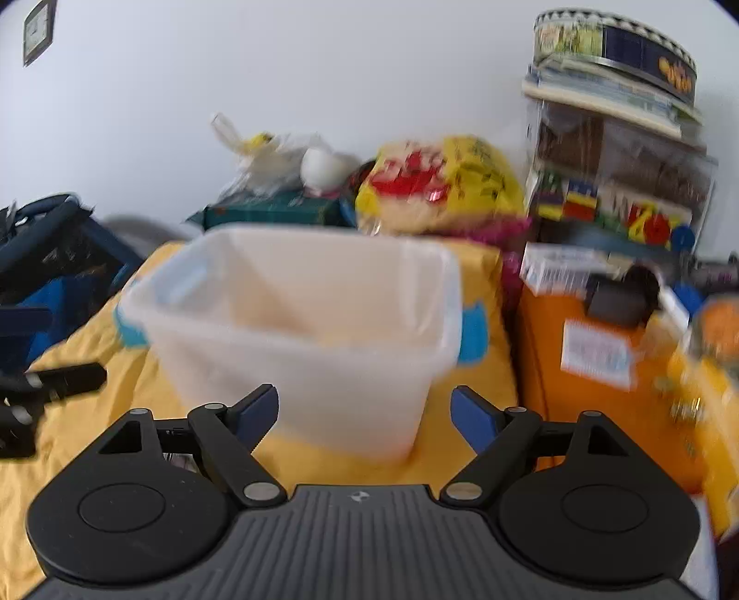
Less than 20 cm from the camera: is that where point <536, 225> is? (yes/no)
no
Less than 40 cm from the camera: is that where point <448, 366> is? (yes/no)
yes
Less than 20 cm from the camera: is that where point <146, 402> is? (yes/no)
no
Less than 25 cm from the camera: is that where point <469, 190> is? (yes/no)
no
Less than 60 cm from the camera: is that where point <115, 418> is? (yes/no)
yes
